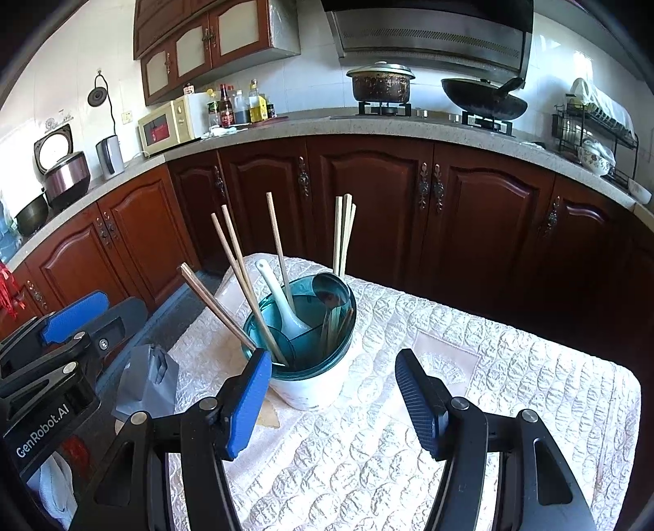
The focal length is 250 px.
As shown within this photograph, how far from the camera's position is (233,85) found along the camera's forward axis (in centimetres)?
107.6

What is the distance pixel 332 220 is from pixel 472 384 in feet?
2.370

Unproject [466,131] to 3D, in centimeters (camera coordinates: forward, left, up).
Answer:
(50.3, -36.7, 42.5)

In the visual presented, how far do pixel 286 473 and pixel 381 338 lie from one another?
227 millimetres

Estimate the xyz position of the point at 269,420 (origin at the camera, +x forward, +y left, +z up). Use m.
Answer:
(0.288, 0.077, -0.167)

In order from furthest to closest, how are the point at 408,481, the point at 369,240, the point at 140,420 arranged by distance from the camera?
1. the point at 369,240
2. the point at 408,481
3. the point at 140,420

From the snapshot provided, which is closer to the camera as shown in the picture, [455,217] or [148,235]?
[455,217]

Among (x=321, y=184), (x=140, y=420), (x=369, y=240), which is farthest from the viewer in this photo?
(x=369, y=240)

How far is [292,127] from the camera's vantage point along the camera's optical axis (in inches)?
26.64

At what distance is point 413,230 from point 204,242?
1047mm

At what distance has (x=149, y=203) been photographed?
0.932m

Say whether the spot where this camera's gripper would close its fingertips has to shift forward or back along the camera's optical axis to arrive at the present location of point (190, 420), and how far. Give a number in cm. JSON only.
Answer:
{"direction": "back", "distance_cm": 6.2}

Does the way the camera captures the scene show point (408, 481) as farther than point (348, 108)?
No

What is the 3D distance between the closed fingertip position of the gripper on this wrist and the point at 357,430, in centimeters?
19.9

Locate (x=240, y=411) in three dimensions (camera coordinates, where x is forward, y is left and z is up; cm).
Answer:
(7.7, 3.1, -4.2)

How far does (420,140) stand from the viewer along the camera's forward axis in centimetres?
58.5

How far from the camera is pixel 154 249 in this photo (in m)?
1.042

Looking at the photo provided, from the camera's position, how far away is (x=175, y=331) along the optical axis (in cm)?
111.6

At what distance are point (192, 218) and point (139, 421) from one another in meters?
1.318

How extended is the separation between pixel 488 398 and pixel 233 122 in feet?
4.688

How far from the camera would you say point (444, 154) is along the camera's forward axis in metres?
0.583

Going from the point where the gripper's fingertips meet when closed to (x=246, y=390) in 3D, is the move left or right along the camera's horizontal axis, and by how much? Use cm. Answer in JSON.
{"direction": "left", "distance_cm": 3.2}

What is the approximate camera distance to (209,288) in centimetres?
134.6

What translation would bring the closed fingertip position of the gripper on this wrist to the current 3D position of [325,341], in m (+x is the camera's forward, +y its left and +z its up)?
(0.143, 0.005, -0.019)

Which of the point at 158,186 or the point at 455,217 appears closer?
the point at 455,217

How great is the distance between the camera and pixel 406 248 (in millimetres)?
834

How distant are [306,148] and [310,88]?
2.181 feet
